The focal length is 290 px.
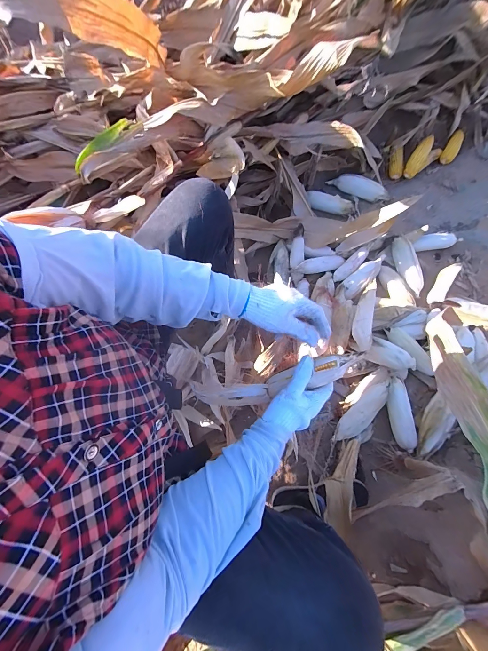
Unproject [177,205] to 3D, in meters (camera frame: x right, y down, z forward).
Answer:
(-0.118, -0.211, 0.506)

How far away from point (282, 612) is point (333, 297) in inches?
29.71

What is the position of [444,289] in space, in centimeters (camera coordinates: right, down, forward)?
(64.3, -11.4, 92.0)

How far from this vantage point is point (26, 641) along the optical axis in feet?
0.590

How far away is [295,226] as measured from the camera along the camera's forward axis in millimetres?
969

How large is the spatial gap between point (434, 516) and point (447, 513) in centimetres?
3.0

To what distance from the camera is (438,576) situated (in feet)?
2.025

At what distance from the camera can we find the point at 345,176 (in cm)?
110.3

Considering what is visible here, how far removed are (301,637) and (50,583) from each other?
0.867 ft

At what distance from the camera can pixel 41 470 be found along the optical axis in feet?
0.650

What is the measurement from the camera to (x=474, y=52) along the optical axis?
1009 mm

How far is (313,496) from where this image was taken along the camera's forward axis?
2.127ft

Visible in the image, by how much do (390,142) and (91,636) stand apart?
55.92 inches

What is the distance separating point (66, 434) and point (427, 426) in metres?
0.867

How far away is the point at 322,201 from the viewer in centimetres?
107.4

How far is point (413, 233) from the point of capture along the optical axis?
1000mm

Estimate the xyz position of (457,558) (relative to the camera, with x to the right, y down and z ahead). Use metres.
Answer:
(0.467, 0.509, 0.626)

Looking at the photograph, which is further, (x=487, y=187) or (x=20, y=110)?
(x=487, y=187)

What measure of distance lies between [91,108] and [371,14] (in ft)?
2.928

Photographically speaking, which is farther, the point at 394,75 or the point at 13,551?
the point at 394,75

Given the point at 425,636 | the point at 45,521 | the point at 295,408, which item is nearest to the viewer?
the point at 45,521

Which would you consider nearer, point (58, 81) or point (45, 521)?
point (45, 521)

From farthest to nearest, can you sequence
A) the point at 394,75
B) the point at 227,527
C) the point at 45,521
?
the point at 394,75 → the point at 227,527 → the point at 45,521
